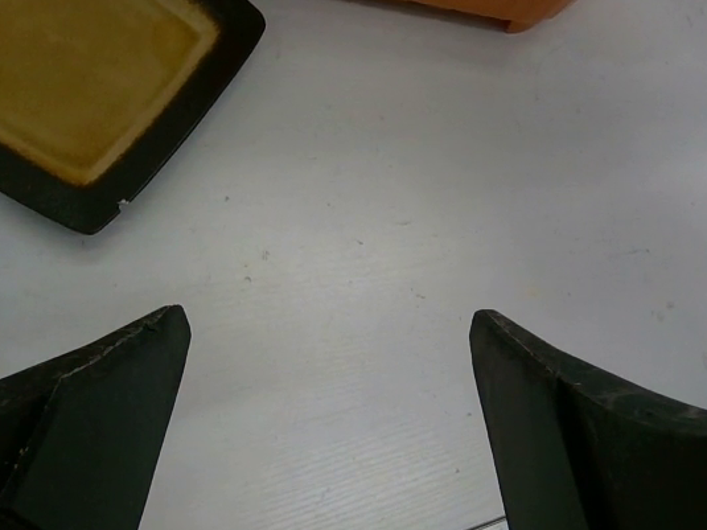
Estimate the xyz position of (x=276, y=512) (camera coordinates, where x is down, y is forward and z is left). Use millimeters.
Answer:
(147, 308, 46)

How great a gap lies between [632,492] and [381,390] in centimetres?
28.1

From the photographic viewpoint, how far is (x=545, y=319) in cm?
38.6

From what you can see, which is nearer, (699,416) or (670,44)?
(699,416)

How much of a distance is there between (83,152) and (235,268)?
116mm

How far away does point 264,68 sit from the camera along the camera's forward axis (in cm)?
36.9

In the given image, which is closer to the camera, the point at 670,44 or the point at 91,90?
the point at 91,90

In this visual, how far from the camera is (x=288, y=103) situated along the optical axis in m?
0.368

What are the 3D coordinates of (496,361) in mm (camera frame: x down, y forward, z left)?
(23, 126, -34)

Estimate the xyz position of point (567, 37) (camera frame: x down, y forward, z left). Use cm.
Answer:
(-20.0, 45.5, -18.9)

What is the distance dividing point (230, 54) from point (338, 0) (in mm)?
111

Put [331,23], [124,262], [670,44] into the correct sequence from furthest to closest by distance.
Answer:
[670,44]
[331,23]
[124,262]

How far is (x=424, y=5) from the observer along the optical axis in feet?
1.377

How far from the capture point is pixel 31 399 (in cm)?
8.0

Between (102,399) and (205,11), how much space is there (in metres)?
0.320

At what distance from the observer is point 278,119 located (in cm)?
36.3

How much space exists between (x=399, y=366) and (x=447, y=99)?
0.210 metres

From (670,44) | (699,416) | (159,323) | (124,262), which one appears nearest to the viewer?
(699,416)

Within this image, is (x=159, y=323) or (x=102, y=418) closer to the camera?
(x=102, y=418)

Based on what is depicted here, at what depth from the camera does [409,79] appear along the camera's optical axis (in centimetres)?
40.0

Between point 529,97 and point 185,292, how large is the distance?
1.029 ft

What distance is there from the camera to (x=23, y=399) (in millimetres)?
80

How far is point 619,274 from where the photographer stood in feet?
1.357
